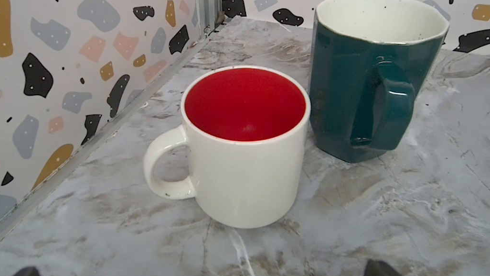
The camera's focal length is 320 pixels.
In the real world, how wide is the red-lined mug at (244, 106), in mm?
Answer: Probably around 82 mm.
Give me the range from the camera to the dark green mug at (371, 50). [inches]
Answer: 7.8 in.
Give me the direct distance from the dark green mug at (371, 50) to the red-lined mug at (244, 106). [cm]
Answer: They're about 9.6 cm apart.
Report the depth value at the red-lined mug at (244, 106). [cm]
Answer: Somewhere near 25.2 cm.
